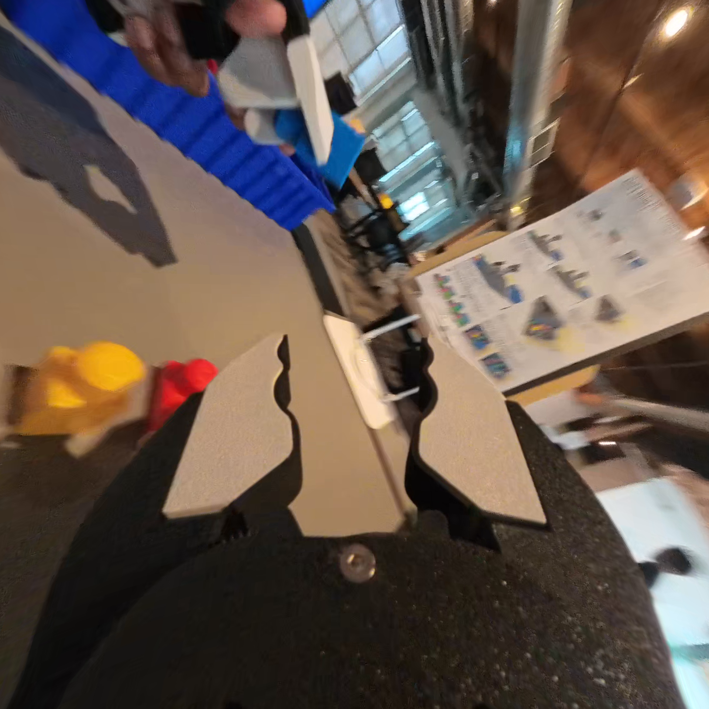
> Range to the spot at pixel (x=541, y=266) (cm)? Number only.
57
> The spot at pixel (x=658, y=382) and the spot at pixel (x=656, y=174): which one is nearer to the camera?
spot at pixel (x=656, y=174)
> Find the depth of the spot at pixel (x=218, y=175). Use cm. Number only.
44
